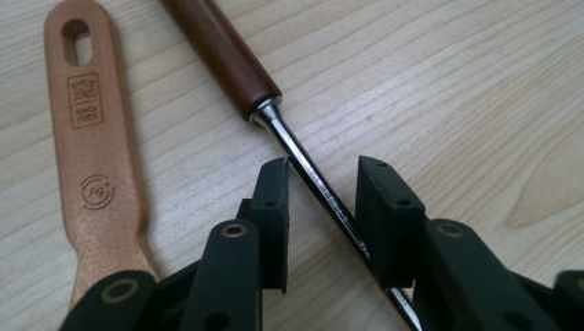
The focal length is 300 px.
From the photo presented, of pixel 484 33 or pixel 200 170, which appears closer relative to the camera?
pixel 200 170

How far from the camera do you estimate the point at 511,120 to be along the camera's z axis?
0.128m

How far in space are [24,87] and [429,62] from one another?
0.539ft

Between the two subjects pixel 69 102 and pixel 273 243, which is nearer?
pixel 273 243

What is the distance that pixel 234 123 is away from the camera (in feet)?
0.385

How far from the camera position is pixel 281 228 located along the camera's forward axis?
0.072 metres

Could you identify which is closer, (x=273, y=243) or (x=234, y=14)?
(x=273, y=243)

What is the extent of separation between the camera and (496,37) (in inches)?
5.34

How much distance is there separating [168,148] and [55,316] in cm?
6.7

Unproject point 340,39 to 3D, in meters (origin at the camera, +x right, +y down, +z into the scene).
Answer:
(0.021, -0.055, 0.129)

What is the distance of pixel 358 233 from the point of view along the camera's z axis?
3.63 inches

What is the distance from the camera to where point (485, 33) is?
13.6 cm

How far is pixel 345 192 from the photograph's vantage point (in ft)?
0.377

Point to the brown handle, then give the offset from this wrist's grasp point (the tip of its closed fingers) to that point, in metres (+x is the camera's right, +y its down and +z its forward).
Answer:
(223, 51), offset (-0.034, -0.048, -0.007)

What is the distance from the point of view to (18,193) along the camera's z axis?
0.106 metres

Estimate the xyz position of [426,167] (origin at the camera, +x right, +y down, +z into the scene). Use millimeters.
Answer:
(54, 1, 120)

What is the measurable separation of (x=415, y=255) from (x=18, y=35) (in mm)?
164
